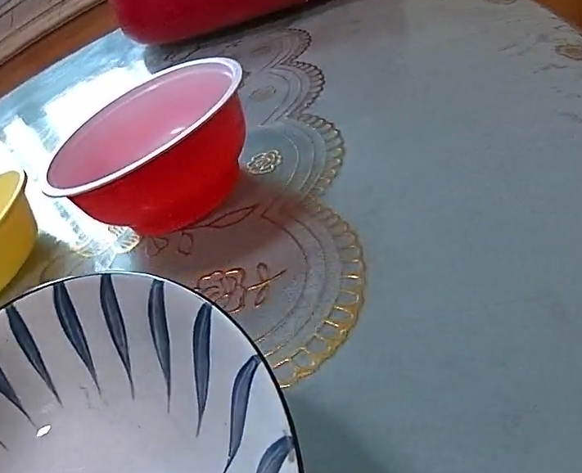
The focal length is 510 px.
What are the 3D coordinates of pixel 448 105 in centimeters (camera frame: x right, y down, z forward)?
(8.7, -7.7, 26.8)

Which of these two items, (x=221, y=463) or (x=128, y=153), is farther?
(x=128, y=153)

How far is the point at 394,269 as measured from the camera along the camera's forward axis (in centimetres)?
19.2

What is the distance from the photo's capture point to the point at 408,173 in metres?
0.233

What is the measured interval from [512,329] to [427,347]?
0.030 m

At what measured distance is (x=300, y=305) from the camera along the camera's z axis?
19.4cm

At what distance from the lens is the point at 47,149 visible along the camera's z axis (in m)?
0.454

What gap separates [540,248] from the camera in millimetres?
177

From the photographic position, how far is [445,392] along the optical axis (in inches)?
5.81

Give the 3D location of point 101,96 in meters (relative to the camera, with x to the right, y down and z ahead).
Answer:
(-0.195, -0.163, 0.507)

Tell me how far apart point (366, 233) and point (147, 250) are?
0.378 ft

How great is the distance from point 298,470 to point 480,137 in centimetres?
20.1

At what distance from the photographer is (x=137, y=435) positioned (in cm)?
15.3

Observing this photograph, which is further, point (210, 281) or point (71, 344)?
point (210, 281)

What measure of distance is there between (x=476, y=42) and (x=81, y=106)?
395 millimetres

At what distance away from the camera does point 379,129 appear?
26.8 cm

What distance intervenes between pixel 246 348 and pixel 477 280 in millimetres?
97

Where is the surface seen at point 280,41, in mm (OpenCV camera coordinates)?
(-7, -177, 428)

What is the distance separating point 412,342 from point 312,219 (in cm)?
8.3

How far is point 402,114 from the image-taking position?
0.899 feet

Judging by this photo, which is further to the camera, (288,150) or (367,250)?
(288,150)

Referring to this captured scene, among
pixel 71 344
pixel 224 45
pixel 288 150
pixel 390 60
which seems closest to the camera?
pixel 71 344

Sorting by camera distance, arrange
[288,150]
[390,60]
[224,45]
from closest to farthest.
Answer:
[288,150], [390,60], [224,45]
